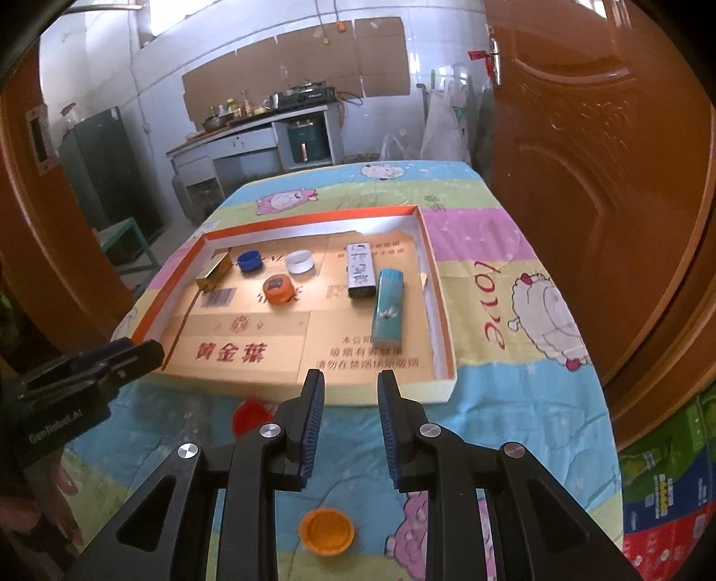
<question>For a 0.04 metres opening, is the orange cap at 279,291 narrow enough?
(1) Yes
(2) No</question>
<answer>(1) Yes</answer>
<question>Measure the straight-line distance from the red cap at 249,414 to the cartoon-print cloth at 528,384.
(1) 0.30 metres
(2) 0.21 metres</question>
<answer>(2) 0.21 metres</answer>
<question>Let me know the depth of the orange cap at 279,291.
(1) 0.57 metres
(2) 0.38 metres
(3) 0.26 metres
(4) 0.17 metres</question>
<answer>(3) 0.26 metres</answer>
